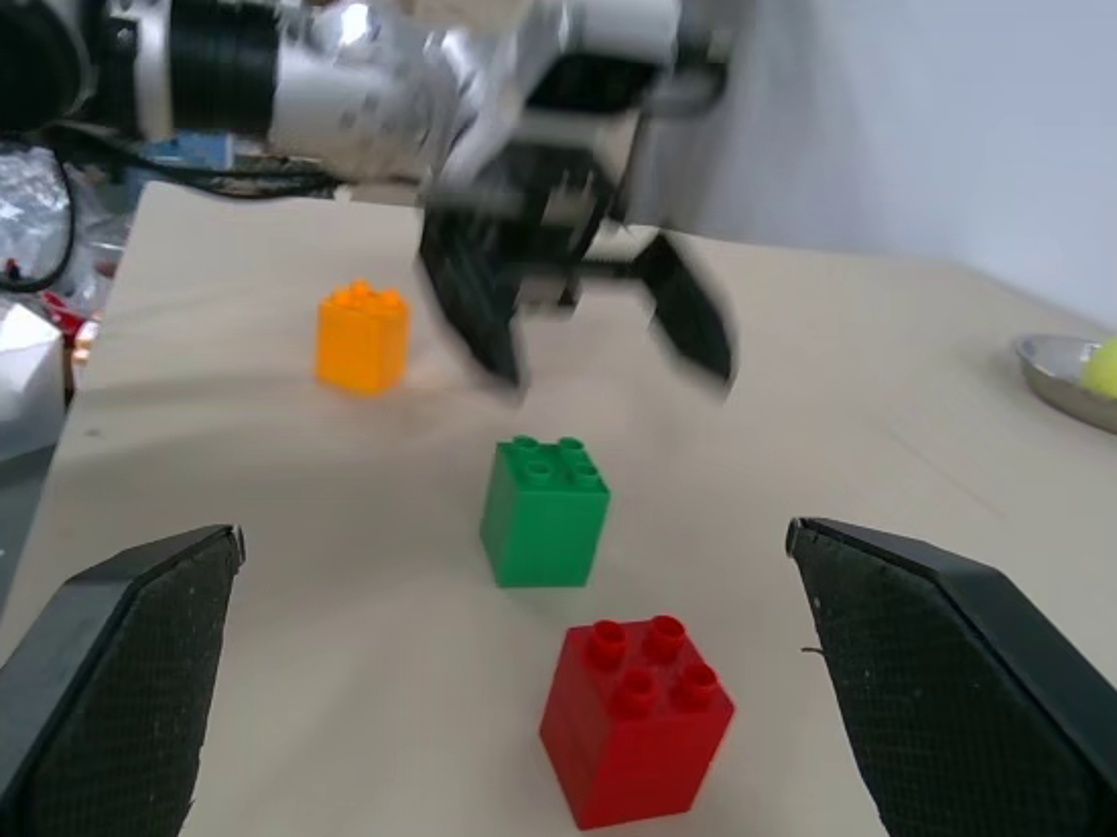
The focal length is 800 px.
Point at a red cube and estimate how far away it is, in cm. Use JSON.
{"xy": [638, 722], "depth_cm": 17.5}
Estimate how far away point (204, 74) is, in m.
0.29
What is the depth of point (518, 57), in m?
0.27
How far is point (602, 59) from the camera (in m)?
0.25
